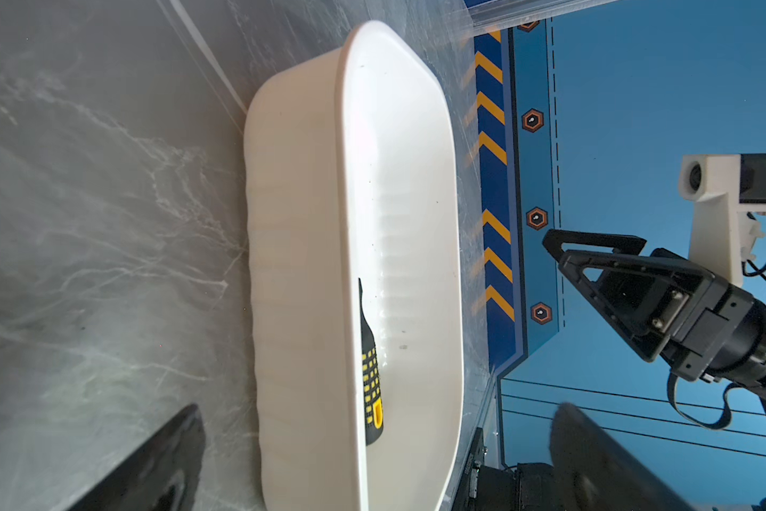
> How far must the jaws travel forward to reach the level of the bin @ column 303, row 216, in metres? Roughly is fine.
0.07
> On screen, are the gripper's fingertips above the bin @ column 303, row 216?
no
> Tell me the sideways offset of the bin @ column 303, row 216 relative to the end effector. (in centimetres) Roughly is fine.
left: 3
